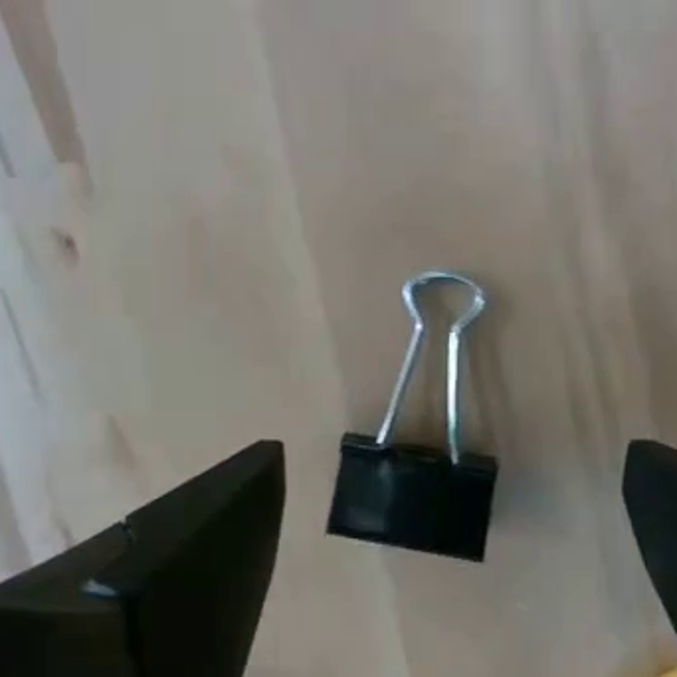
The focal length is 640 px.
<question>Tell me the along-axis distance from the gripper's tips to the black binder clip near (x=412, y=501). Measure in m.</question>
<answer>It's 0.020 meters.</answer>
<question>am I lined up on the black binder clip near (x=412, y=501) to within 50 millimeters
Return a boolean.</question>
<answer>true</answer>
